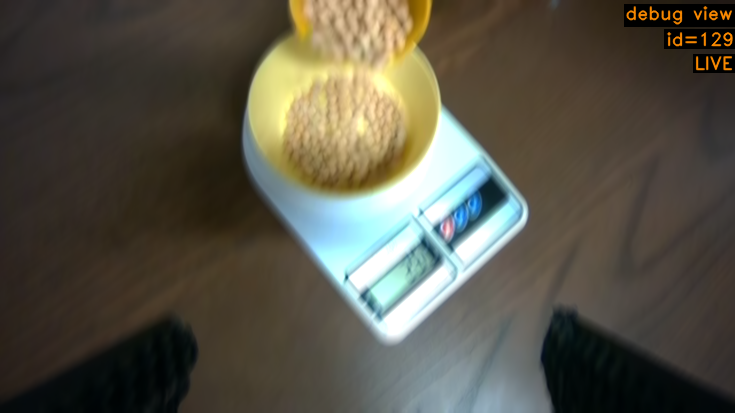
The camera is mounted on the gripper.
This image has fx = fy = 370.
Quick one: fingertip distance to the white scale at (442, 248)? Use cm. 19.4
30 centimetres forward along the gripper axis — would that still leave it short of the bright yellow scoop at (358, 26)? no
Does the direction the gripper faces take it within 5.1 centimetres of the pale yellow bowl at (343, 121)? yes
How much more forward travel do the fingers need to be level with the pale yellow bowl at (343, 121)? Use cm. 19.6
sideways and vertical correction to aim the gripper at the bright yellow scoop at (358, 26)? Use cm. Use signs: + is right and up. (-0.5, 7.1)
